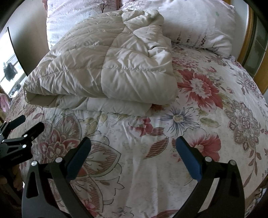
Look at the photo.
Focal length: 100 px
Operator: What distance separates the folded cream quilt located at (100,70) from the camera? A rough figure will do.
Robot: 10 centimeters.
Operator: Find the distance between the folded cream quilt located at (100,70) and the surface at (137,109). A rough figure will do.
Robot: 6 centimeters.
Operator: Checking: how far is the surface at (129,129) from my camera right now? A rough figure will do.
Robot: 14 centimeters.
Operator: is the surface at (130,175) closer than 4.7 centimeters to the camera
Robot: No.
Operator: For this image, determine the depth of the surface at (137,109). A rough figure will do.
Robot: 13 centimeters.
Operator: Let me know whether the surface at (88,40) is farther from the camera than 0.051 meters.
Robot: Yes.
